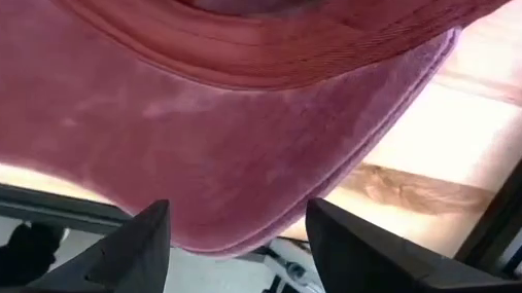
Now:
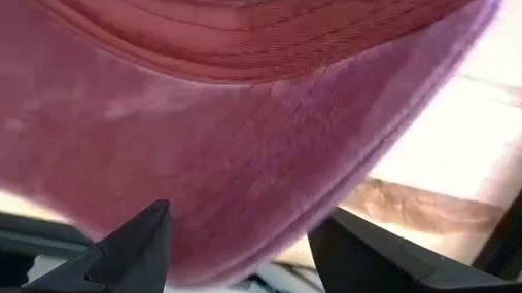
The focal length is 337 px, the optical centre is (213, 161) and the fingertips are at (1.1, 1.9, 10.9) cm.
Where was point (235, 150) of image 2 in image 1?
[252, 144]
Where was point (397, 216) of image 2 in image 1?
[396, 198]
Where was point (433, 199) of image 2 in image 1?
[428, 184]
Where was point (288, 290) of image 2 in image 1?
[298, 262]
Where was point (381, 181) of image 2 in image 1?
[380, 167]
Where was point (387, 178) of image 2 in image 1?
[385, 165]
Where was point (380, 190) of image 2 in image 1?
[379, 175]
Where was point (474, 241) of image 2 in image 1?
[467, 220]
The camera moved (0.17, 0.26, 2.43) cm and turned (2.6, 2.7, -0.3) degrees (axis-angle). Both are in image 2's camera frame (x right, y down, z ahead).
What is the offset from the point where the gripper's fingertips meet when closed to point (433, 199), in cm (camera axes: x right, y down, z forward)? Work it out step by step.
In image 1: (428, 184)
Lens distortion: small
Corrected for the turn = (428, 184) rotated by (-2.6, -2.7, 0.3) degrees = (407, 200)
Disparity in x = 407 − 433 = -26 px
Pixels from centre = 407 − 213 = 194 px
Depth = (focal length × move right − pixels from centre × move ahead) ÷ disparity = (337 × 0.17 − 194 × 2.43) ÷ (-26) = (57.29 − 471.42) ÷ (-26) = -414.13 ÷ (-26) = 15.9 cm
Right of the camera = (x − centre x) × depth ÷ focal length = (433 − 213) × 15.9 ÷ 337 = 10.4 cm
Down from the camera = (y − centre y) × depth ÷ focal length = (199 − 161) × 15.9 ÷ 337 = 1.8 cm
From the fingertips = (right, down, depth) − fingertips = (10.4, 1.8, 15.9) − (1.1, 1.9, 10.9) = (9.3, -0.1, 5.0) cm
If I closed now, would that point be between the fingertips? no
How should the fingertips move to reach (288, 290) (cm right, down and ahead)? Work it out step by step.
In image 1: (298, 262)
Lens distortion: small
Corrected for the turn = (298, 262) rotated by (-2.6, -2.7, 0.3) degrees = (282, 278)
Disparity in y = 278 − 290 = -12 px
Pixels from centre = 278 − 161 = 117 px
Depth = (focal length × move down − pixels from centre × move ahead) ÷ disparity = (337 × 0.26 − 117 × 2.43) ÷ (-12) = (87.62 − 284.31) ÷ (-12) = -196.69 ÷ (-12) = 16.4 cm
Right of the camera = (x − centre x) × depth ÷ focal length = (288 − 213) × 16.4 ÷ 337 = 3.6 cm
Down from the camera = (y − centre y) × depth ÷ focal length = (290 − 161) × 16.4 ÷ 337 = 6.3 cm
From the fingertips = (right, down, depth) − fingertips = (3.6, 6.3, 16.4) − (1.1, 1.9, 10.9) = (2.5, 4.4, 5.5) cm
If I closed now, would that point be between the fingertips? no
